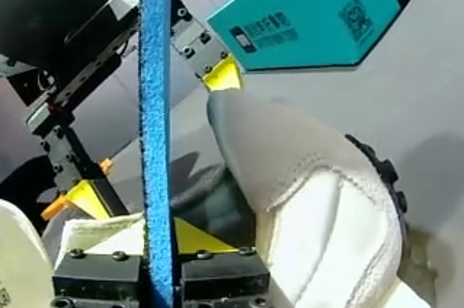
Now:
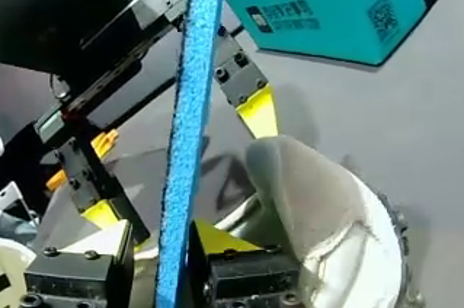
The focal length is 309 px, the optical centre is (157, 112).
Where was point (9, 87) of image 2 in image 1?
[5, 126]
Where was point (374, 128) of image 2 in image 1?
[354, 117]
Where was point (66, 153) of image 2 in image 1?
[51, 140]
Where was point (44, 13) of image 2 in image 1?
[34, 4]
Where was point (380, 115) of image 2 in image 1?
[359, 105]
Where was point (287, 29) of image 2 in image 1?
[269, 45]
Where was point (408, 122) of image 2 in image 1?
[386, 106]
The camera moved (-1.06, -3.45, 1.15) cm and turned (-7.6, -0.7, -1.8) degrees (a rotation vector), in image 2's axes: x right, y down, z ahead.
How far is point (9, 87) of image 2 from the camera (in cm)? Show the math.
In image 1: (5, 126)
Lens distortion: too large to triangulate
Estimated depth ≈ 244.9 cm
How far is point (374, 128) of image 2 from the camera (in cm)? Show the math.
In image 1: (354, 117)
Lens distortion: too large to triangulate
Estimated depth ≈ 22.0 cm
